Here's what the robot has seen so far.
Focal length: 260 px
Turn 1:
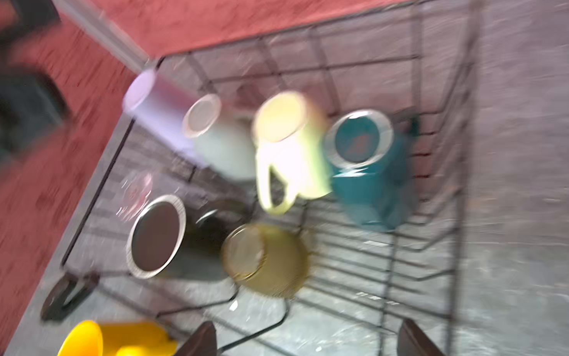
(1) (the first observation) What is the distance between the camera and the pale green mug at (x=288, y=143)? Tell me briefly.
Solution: Its depth is about 24.2 cm.
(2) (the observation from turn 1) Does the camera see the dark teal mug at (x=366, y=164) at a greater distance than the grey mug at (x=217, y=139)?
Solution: No
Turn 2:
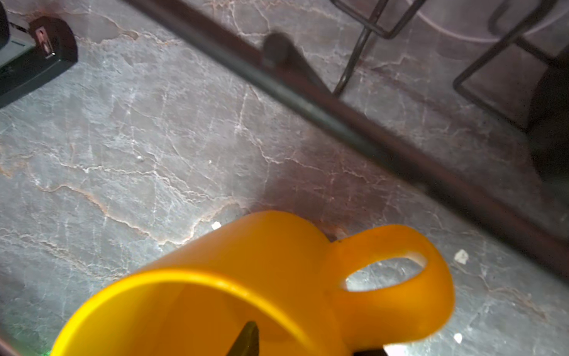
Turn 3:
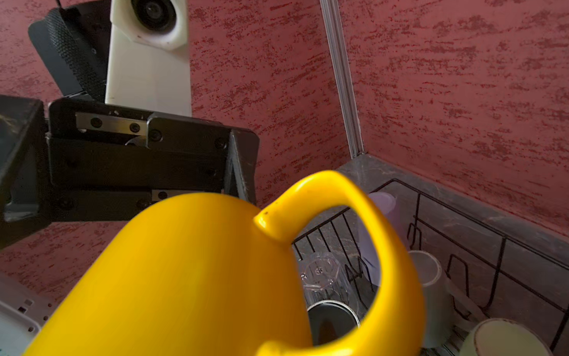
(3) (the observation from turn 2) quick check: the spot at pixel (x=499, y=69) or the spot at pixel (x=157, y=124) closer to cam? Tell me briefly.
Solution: The spot at pixel (x=499, y=69).
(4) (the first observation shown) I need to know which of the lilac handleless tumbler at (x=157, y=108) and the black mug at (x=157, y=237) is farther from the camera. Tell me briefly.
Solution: The farther one is the lilac handleless tumbler.
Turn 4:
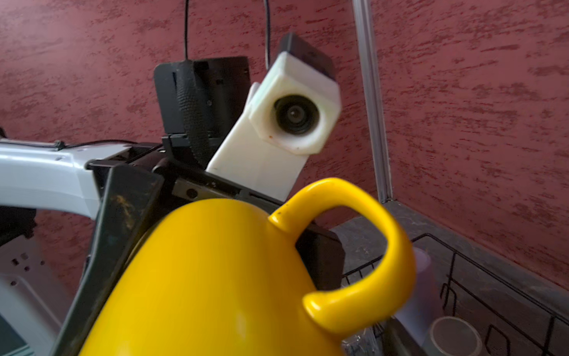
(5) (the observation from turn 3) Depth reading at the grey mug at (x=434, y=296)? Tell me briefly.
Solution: Roughly 28.2 cm.
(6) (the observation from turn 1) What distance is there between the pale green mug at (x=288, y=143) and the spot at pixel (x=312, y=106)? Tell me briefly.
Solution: It comes to 4.0 cm.
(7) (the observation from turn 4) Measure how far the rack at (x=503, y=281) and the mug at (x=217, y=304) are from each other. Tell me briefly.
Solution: I'd say 58.4 cm.
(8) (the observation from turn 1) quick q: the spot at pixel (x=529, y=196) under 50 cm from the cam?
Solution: Yes
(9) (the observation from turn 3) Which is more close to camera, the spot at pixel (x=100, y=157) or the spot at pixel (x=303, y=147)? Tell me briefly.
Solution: That would be the spot at pixel (x=100, y=157).
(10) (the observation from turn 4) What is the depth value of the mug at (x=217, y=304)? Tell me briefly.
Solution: Roughly 6.1 cm.
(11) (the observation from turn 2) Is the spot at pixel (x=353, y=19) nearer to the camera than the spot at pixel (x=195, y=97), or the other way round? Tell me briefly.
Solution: Pretty sure it's the spot at pixel (x=353, y=19).
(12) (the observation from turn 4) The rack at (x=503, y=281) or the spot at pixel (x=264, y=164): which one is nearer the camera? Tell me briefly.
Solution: Going with the spot at pixel (x=264, y=164).
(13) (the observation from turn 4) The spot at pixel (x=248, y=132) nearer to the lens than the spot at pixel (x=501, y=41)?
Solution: Yes
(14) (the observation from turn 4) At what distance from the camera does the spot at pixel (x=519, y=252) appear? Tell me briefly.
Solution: Estimated at 49.0 cm.
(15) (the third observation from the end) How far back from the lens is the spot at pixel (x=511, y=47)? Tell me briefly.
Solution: About 12.6 cm.
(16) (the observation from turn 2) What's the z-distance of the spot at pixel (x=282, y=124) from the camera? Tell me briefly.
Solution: Close to 15.3 cm.
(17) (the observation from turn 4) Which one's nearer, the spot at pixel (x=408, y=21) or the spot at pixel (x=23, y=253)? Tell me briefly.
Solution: The spot at pixel (x=23, y=253) is the nearer one.
